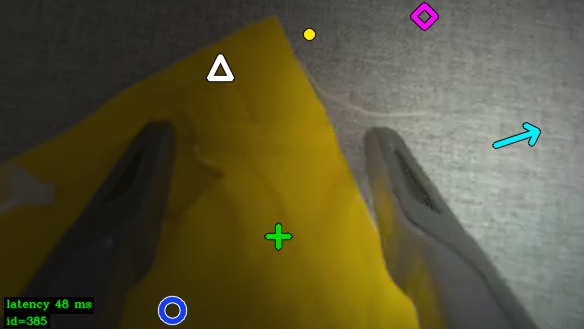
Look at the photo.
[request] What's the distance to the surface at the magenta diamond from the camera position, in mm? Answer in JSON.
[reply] {"value_mm": 114}
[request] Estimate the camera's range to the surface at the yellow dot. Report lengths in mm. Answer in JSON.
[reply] {"value_mm": 110}
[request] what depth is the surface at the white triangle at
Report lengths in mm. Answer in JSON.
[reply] {"value_mm": 107}
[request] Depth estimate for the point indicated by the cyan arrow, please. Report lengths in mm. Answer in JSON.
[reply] {"value_mm": 116}
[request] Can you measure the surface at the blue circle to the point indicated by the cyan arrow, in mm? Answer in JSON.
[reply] {"value_mm": 87}
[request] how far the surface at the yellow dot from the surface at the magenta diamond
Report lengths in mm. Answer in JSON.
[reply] {"value_mm": 27}
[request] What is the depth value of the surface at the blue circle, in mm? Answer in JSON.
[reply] {"value_mm": 104}
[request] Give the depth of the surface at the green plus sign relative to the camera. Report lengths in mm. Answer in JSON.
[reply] {"value_mm": 106}
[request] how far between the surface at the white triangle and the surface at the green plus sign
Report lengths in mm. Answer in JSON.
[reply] {"value_mm": 37}
